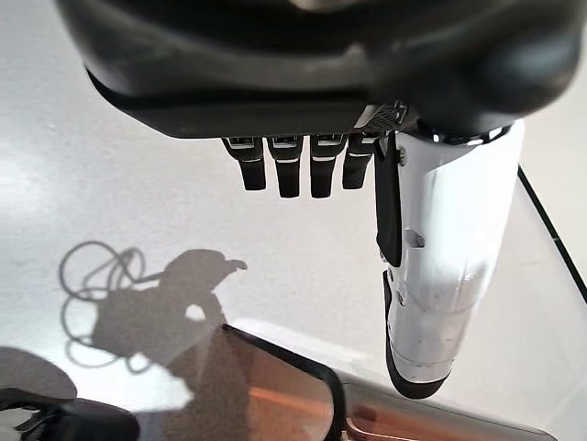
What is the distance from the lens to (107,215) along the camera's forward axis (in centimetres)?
46.2

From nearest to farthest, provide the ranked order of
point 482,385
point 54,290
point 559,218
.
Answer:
point 54,290 < point 482,385 < point 559,218

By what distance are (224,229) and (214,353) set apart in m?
0.208

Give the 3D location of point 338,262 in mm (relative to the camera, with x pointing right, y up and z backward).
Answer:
(81, -103, -651)

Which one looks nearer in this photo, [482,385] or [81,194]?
[81,194]

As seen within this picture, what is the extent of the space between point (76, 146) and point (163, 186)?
5.57 inches

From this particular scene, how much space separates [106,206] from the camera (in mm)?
466

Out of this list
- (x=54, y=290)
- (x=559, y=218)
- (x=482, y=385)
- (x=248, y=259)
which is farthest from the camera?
(x=559, y=218)

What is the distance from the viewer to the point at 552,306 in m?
1.048

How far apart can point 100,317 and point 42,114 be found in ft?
1.103

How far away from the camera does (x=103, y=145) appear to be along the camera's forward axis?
0.498 metres

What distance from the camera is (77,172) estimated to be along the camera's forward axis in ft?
1.524

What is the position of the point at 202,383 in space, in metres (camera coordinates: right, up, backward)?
(-0.148, -0.249, -0.439)

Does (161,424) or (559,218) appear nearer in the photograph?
(161,424)

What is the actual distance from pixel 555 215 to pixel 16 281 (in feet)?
5.582

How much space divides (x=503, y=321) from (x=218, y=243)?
2.816ft

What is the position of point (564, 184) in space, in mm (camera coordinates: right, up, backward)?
(1173, 138, -1327)

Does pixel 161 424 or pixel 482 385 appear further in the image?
pixel 482 385

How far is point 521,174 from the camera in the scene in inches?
51.64

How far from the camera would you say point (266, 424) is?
18.16 inches

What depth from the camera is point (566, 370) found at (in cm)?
94.9

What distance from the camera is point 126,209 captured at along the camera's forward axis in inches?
18.84

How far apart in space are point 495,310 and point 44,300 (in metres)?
1.043
